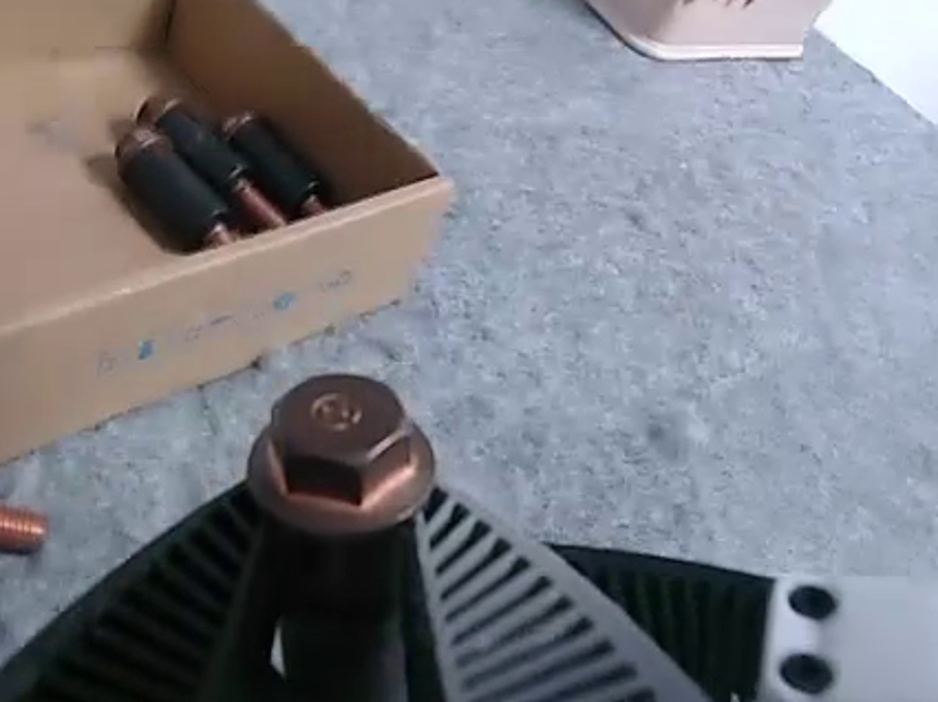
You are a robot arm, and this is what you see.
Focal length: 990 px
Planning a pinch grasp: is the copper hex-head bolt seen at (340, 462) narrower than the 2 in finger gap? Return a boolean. True
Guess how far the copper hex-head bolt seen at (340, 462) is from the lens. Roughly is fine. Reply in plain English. From where the picture was taken, the copper hex-head bolt seen at (340, 462) is about 0.10 m away.
